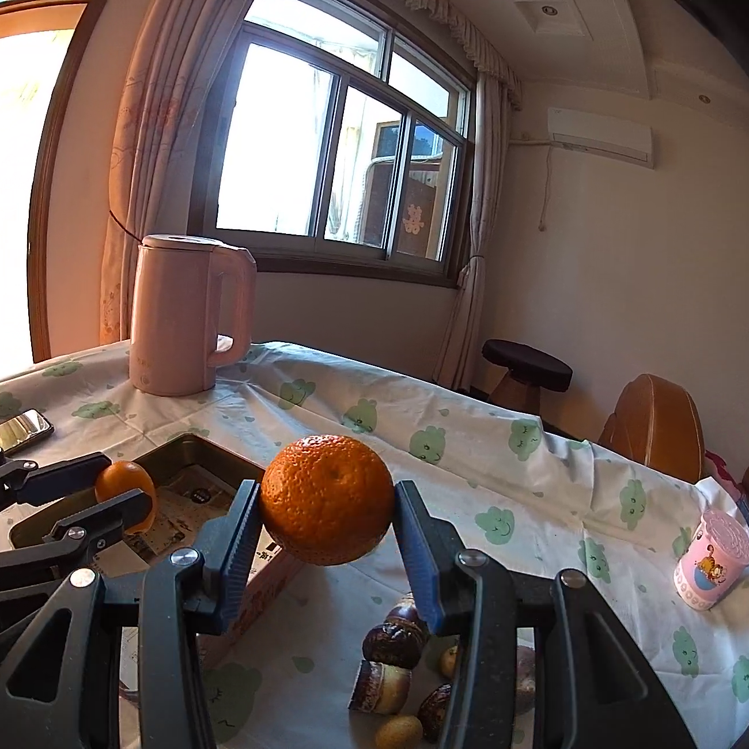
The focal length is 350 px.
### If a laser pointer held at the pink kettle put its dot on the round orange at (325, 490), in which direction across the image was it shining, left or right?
Right

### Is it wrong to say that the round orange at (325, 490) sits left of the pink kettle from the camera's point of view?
Yes

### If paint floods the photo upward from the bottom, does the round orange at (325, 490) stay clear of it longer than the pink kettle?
No

